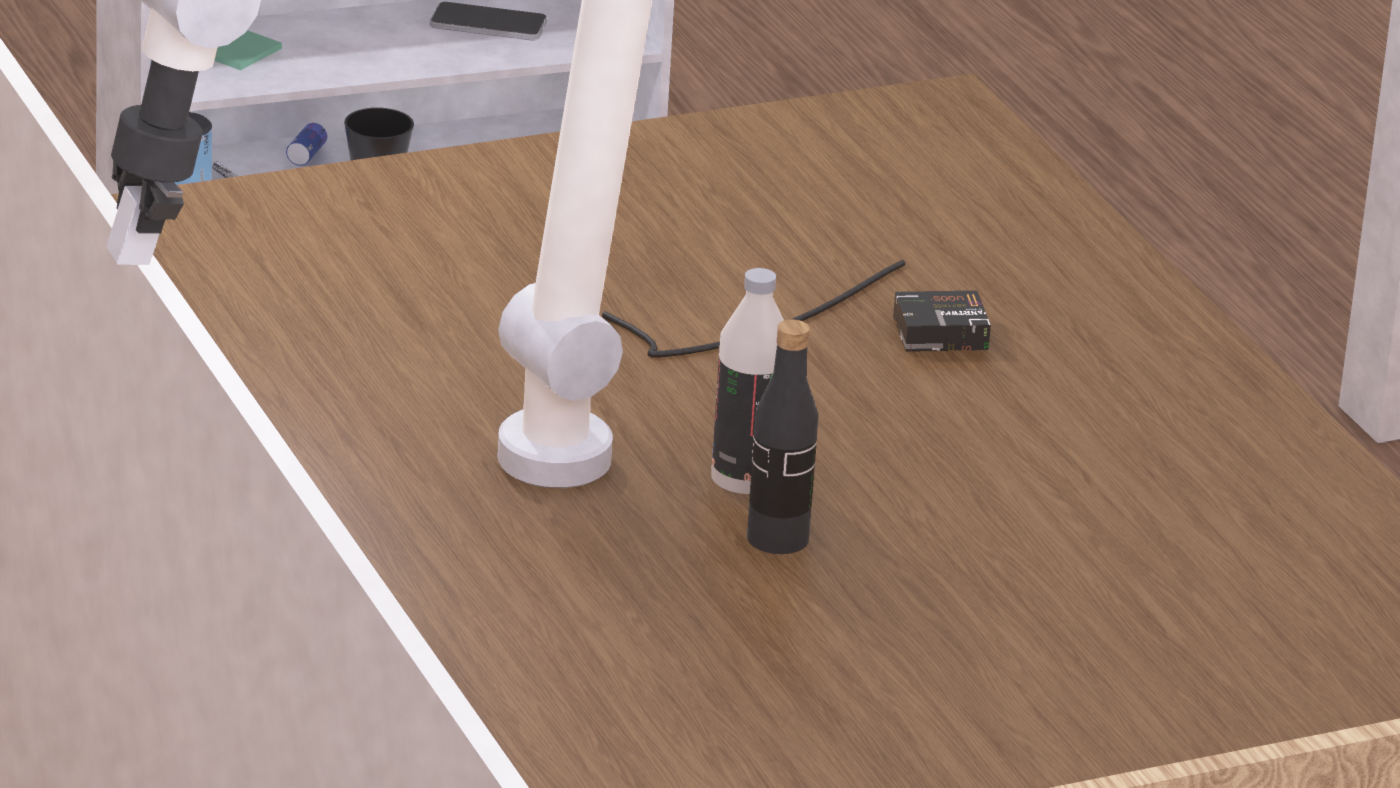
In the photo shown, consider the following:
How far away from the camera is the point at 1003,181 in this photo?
5725 mm

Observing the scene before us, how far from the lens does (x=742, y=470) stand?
5.088m

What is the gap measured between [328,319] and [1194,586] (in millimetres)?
964

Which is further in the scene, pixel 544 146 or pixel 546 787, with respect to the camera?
pixel 544 146

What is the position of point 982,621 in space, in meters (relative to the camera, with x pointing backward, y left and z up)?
(-4.917, -0.266, -0.214)

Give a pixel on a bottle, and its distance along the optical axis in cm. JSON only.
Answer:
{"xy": [784, 450], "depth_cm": 494.8}

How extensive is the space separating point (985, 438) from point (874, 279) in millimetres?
335

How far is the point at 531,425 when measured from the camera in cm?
508.9

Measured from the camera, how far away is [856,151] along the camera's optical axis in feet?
18.929

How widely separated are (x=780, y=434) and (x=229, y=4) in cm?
70.5

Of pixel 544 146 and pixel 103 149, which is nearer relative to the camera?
pixel 544 146

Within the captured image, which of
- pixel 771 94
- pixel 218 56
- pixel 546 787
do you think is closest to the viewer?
pixel 546 787

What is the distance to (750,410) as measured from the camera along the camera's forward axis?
5.055 meters

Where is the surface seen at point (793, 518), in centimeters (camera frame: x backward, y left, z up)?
(-498.7, -8.9, -11.9)

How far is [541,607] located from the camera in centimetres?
489.5

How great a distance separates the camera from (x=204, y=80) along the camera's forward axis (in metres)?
6.436

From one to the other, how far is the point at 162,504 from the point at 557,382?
39.6 centimetres

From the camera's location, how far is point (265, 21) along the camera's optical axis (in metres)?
6.594
